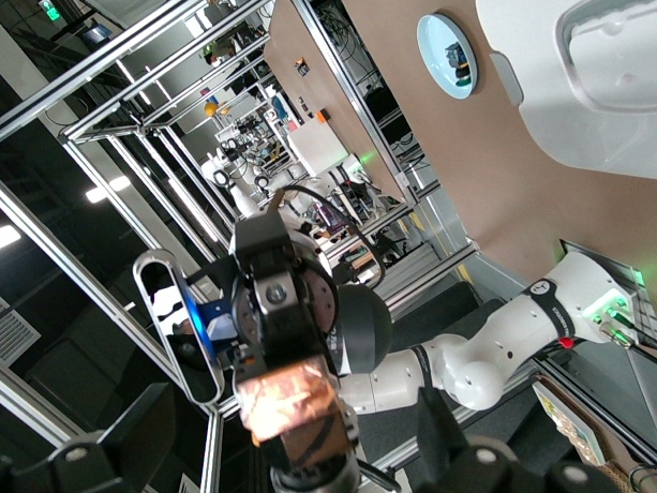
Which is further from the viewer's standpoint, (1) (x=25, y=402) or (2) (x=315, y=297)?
(1) (x=25, y=402)

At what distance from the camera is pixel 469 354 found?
81.3 cm

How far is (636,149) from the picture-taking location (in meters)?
0.364

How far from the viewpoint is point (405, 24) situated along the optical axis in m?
0.964

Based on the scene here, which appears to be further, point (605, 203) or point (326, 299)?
point (605, 203)

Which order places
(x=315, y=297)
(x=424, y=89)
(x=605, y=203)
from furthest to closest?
(x=424, y=89), (x=605, y=203), (x=315, y=297)

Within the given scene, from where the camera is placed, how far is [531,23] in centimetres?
37.9

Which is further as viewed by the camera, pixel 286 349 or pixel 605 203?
pixel 605 203

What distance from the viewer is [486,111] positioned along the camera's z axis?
2.889ft

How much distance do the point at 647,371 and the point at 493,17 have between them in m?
0.884

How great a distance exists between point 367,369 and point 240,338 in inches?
7.67

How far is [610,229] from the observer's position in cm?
73.0

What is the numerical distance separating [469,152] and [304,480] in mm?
1044

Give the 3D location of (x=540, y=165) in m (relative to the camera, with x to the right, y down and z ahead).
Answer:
(0.416, -0.159, 0.811)

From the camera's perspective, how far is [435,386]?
0.872 m

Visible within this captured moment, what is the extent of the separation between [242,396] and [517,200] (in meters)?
0.983

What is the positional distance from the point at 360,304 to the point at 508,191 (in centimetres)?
73.5

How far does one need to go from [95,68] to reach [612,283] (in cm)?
140.0

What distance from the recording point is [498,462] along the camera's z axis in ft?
0.334

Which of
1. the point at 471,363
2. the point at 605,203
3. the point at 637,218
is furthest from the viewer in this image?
the point at 471,363

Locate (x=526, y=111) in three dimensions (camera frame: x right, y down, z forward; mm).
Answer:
(224, -152, 467)

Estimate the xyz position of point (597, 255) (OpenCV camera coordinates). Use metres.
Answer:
(0.534, 0.018, 0.820)

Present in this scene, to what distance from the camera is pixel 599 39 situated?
12.87 inches
